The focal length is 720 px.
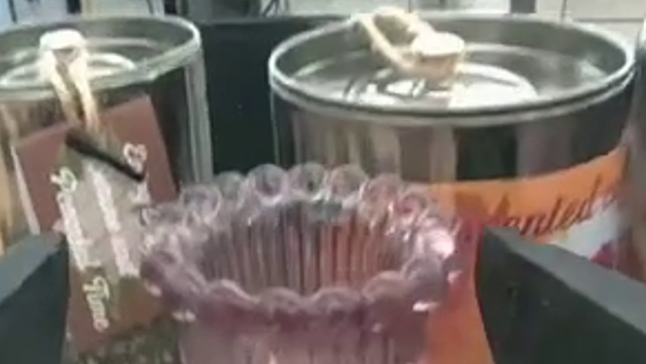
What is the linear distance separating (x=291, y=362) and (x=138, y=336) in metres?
0.105

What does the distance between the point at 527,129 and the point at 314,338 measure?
0.193 feet

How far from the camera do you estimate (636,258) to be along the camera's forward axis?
5.99 inches

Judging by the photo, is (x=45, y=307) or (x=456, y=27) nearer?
(x=45, y=307)

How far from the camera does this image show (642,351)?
7.9cm

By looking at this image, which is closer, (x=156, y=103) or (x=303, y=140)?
(x=303, y=140)

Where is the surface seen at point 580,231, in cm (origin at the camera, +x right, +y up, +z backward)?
(4.5, -0.8, -13.7)

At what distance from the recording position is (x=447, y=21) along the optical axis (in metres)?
0.185

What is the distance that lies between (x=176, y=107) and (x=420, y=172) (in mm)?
73

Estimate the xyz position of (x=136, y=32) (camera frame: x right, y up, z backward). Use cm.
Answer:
(-5.5, 4.4, -20.4)

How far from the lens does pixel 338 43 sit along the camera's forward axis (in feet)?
0.570

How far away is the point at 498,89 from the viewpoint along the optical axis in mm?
143

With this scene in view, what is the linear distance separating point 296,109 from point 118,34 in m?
0.092

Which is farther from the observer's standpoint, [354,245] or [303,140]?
[303,140]

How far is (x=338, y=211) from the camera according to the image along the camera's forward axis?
106mm

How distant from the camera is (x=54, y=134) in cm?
15.5

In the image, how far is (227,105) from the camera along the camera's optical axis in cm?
231.6
